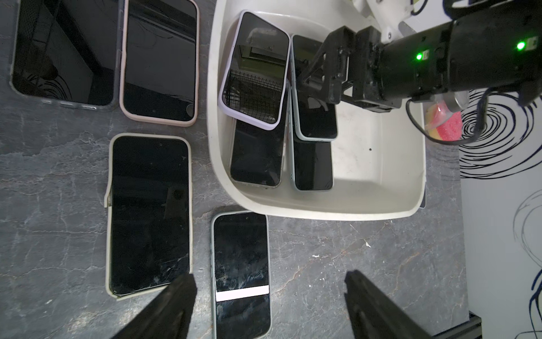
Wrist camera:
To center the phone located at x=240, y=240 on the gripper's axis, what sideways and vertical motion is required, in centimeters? left 3.7 cm, down 9.5 cm
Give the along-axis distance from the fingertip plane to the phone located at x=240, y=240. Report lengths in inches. 4.6 in
